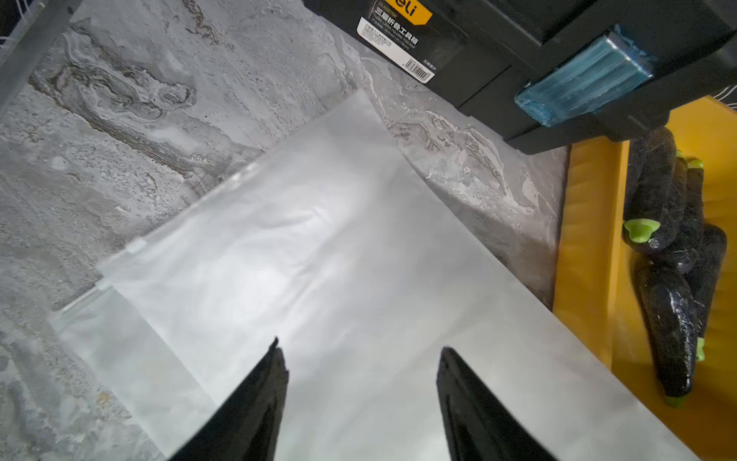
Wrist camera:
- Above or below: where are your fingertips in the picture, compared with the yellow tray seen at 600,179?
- below
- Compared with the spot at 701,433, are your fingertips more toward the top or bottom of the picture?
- top
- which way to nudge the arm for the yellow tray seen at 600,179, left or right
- right
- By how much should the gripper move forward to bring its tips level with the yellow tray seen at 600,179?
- around 0.191 meters
